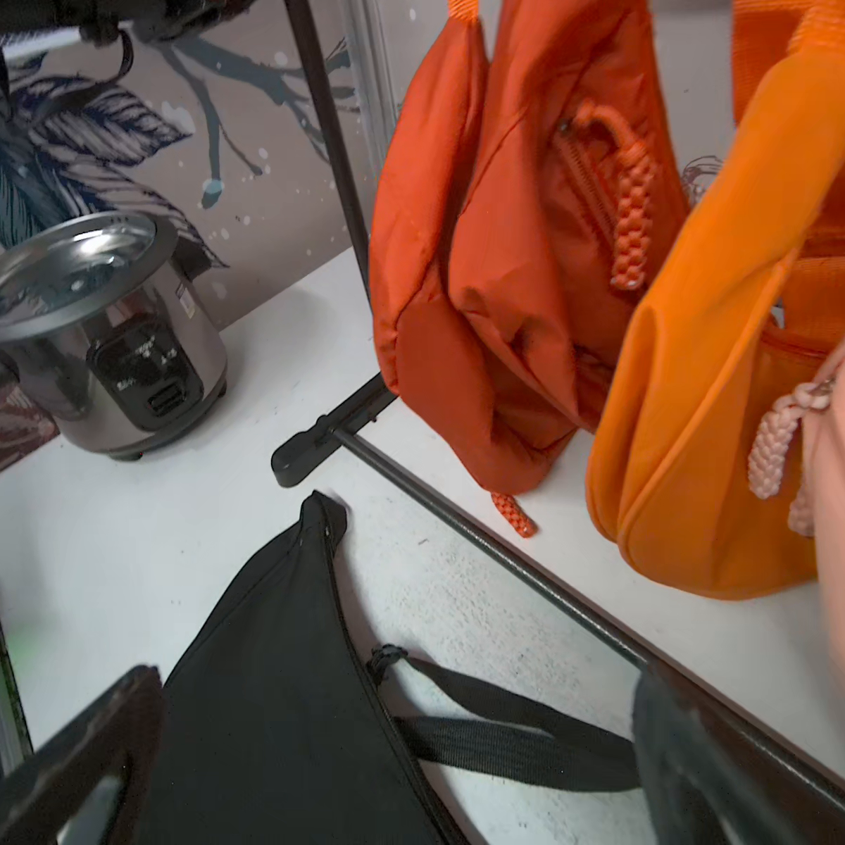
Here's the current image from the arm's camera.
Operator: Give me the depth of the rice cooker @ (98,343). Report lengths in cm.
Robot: 40.5 centimetres.
